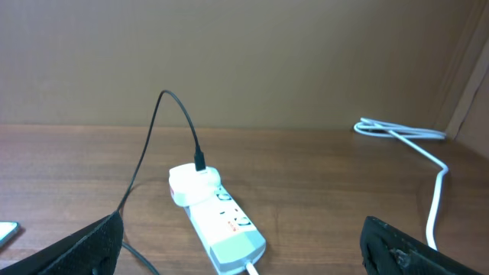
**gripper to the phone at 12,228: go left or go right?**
Left.

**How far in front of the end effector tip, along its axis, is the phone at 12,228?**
6.4 in.

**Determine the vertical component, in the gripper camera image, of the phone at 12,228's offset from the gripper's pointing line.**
6.5 in down.

